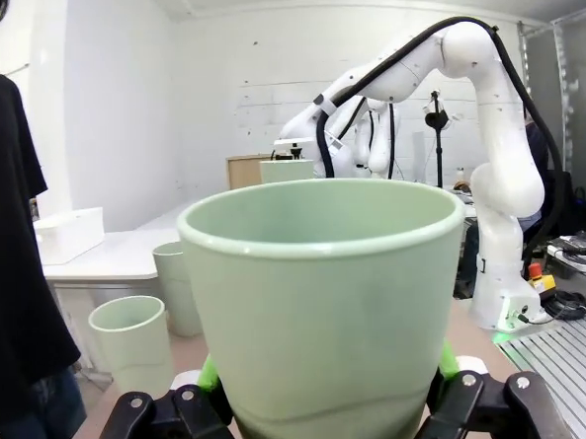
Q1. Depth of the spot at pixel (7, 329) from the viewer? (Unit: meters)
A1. 0.437 meters.

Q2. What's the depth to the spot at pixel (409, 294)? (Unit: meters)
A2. 0.072 meters.

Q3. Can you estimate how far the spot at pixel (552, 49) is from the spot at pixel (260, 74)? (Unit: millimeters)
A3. 2976 millimeters.

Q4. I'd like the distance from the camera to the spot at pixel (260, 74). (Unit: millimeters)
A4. 3415 millimeters.

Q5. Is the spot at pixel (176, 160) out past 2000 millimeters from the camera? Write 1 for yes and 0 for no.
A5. 1

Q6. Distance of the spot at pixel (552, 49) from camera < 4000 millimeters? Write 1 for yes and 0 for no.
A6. 1

